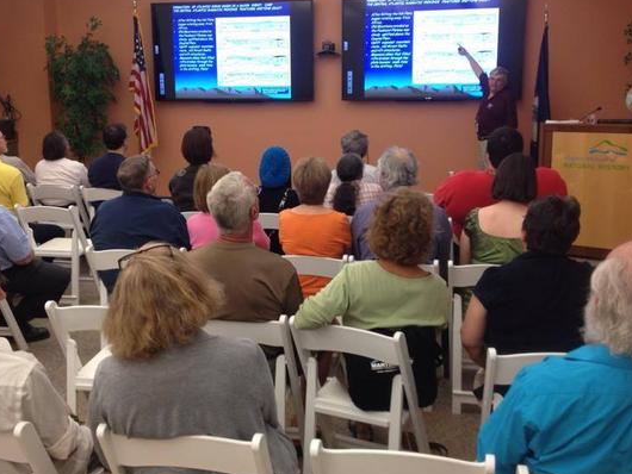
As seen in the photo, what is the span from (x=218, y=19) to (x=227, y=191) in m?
5.91

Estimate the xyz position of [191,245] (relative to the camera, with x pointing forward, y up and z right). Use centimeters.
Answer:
(370, -5, -66)

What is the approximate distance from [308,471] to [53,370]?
197 centimetres

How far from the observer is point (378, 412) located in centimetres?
254

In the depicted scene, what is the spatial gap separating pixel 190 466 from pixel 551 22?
22.6ft

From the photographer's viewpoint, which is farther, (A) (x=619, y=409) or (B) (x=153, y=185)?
(B) (x=153, y=185)

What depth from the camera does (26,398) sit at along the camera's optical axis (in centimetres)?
186

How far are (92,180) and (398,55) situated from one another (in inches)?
147

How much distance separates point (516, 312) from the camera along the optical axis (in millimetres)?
2529

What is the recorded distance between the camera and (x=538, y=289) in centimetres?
249

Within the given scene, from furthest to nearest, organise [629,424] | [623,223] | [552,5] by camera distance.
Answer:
[552,5] > [623,223] > [629,424]

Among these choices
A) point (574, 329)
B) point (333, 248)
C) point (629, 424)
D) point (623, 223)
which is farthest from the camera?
point (623, 223)

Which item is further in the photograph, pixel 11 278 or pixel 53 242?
pixel 53 242

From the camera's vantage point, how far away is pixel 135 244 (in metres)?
3.79

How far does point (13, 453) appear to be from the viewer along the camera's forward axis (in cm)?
183

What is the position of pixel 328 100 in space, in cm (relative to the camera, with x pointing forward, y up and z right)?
(817, 159, 15)

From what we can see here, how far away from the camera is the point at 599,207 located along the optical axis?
20.1 feet

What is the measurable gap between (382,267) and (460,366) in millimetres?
900

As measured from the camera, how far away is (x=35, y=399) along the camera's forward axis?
74.6 inches

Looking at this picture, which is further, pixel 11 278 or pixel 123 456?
pixel 11 278

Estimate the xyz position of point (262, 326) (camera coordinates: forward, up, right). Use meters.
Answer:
(2.45, -0.31, -0.18)

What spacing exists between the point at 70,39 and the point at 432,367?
775 cm

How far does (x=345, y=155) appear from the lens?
424 centimetres
